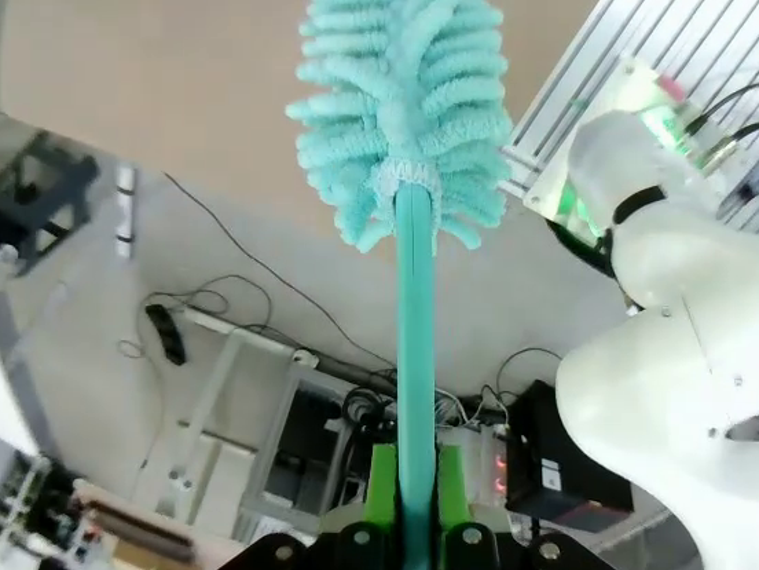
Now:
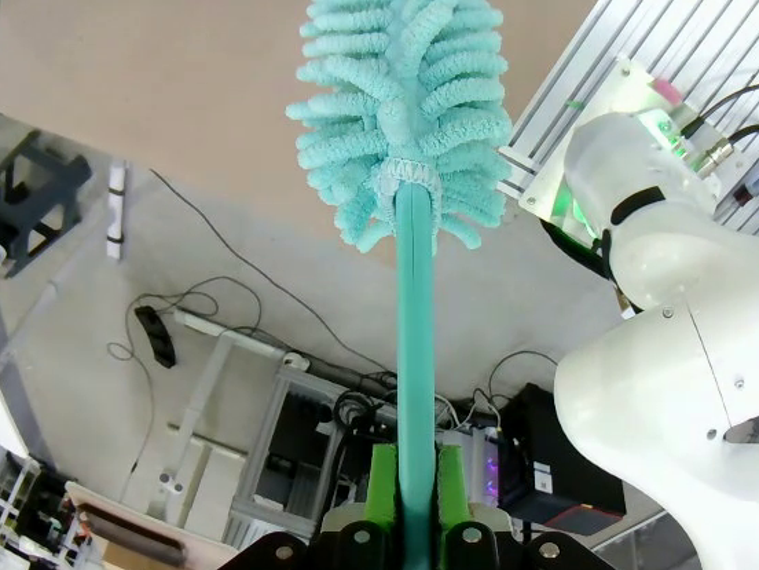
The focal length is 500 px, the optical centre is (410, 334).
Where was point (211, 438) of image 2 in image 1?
[220, 435]
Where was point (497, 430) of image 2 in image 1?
[505, 427]
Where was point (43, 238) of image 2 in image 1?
[53, 238]
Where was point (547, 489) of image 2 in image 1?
[556, 486]
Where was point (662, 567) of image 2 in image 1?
[670, 565]
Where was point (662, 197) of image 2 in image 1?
[663, 196]
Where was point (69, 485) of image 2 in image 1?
[78, 482]
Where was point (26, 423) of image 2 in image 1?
[37, 421]
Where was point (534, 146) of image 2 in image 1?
[538, 145]
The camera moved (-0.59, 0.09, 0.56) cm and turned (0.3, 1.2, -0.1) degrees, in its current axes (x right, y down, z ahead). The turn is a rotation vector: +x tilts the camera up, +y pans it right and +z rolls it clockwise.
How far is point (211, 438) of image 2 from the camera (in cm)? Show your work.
In image 1: (220, 435)
Lens distortion: too large to triangulate
Estimated depth ≈ 264.6 cm
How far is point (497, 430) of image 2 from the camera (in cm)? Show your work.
In image 1: (505, 427)
Lens distortion: small
Corrected for the turn = (505, 427) rotated by (-0.3, -1.2, 0.1) degrees = (494, 430)
Parallax in x = 494 - 497 = -3 px, too small to triangulate
Estimated depth ≈ 213.2 cm
